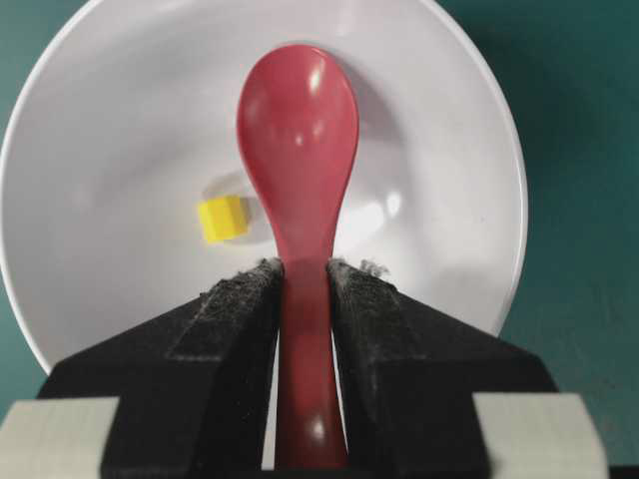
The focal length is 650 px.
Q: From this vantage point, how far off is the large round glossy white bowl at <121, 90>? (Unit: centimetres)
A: Around 21.8 cm
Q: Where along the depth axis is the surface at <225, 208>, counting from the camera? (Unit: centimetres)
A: Around 23.6 cm
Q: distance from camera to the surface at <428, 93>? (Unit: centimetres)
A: Around 20.0 cm
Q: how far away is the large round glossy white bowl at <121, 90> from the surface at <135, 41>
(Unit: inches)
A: Around 0.7 in
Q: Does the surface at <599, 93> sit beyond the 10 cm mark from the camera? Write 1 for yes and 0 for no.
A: 1
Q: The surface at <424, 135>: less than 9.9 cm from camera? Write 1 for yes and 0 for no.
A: 0
